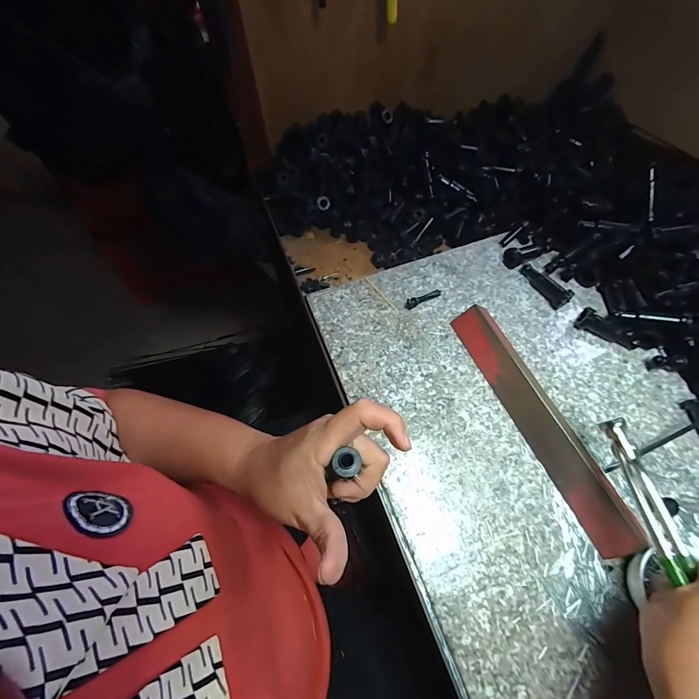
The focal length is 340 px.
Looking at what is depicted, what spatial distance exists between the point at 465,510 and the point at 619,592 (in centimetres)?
13.8

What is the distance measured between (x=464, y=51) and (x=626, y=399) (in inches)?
21.27

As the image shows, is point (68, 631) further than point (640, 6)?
No

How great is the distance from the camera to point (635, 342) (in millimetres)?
383

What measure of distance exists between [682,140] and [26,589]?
1.049 metres

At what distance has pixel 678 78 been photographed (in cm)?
56.7

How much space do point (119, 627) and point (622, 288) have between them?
54.1cm

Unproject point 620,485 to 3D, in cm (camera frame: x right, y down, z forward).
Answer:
(26.0, 13.0, 32.0)

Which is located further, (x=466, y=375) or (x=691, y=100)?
(x=691, y=100)

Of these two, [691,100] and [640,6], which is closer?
[640,6]

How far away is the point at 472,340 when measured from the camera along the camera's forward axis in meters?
0.383

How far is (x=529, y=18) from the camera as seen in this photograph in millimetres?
501

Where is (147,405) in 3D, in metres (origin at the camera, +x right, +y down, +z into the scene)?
(-0.186, 0.051, 0.320)

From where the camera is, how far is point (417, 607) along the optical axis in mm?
556

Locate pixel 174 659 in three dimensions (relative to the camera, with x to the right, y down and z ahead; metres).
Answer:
(-0.097, 0.173, 0.192)

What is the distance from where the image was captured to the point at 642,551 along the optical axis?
0.912 feet

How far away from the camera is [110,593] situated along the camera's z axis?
0.581ft

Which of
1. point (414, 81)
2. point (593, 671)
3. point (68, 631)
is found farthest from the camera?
point (414, 81)

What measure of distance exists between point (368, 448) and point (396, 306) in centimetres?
22.1

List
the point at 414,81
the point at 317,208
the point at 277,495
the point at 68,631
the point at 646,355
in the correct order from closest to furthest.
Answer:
the point at 68,631, the point at 277,495, the point at 646,355, the point at 317,208, the point at 414,81

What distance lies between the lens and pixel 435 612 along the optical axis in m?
0.278

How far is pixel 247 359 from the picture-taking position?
119.4cm

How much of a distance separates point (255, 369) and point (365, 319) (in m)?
0.835
